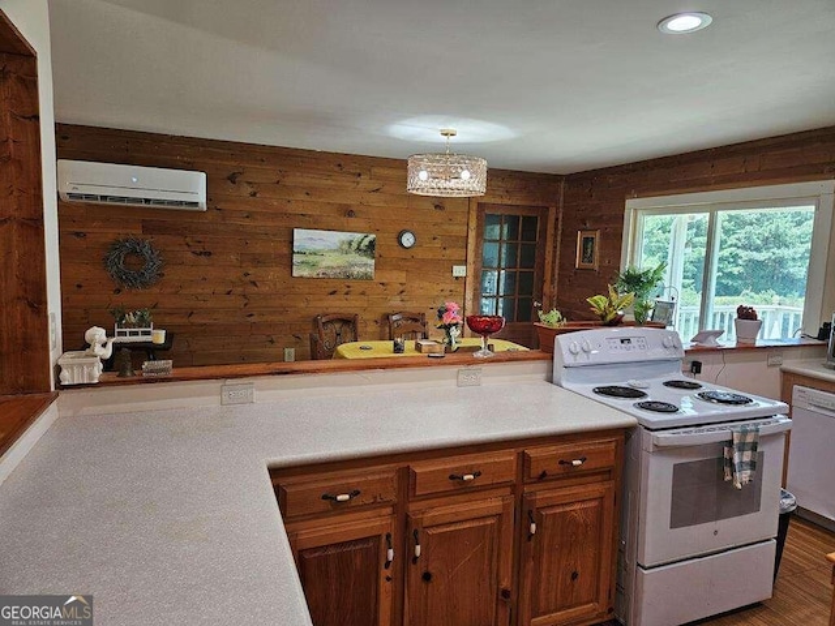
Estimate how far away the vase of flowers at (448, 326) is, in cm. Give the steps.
Endpoints: (448, 301), (450, 352)
Physical size ≈ 26.8 cm
Size in the image = √((450 − 448)² + (352 − 301)²) = 51 px
Focal length ≈ 540 px
Depth = focal length × physical size ÷ size in the image = 540 × 26.8 ÷ 51 = 283.8 cm
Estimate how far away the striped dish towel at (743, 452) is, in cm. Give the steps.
Endpoints: (743, 425), (739, 489)
Physical size ≈ 25.2 cm
Size in the image = √((743 − 739)² + (489 − 425)²) = 64 px
Depth = focal length × physical size ÷ size in the image = 540 × 25.2 ÷ 64 = 212.6 cm
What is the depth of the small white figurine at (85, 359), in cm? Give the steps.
Endpoints: (63, 386), (112, 337)
Physical size ≈ 24.4 cm
Size in the image = √((112 − 63)² + (386 − 337)²) = 69 px
Depth = focal length × physical size ÷ size in the image = 540 × 24.4 ÷ 69 = 191.0 cm
